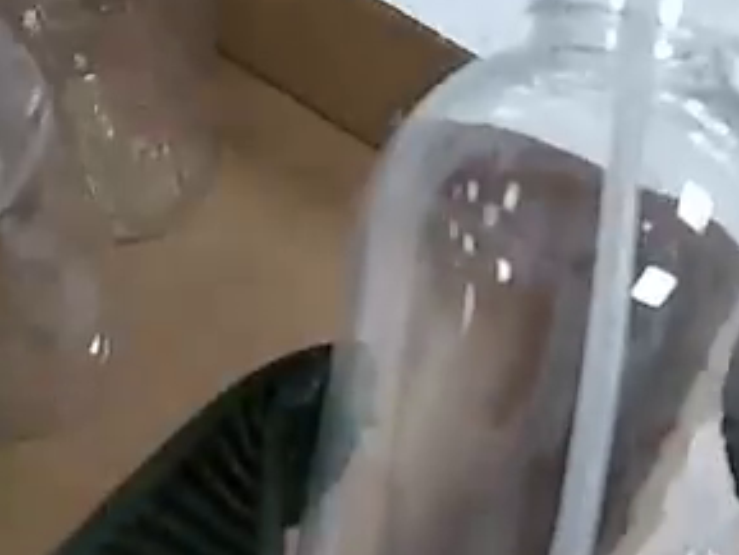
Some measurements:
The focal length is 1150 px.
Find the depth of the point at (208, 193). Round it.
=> 29 cm.
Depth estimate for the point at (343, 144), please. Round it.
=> 30 cm.
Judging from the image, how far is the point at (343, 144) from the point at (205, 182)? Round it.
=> 4 cm.
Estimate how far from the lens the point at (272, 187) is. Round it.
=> 29 cm.
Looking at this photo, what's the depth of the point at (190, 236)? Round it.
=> 29 cm.
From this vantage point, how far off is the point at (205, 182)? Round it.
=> 29 cm.
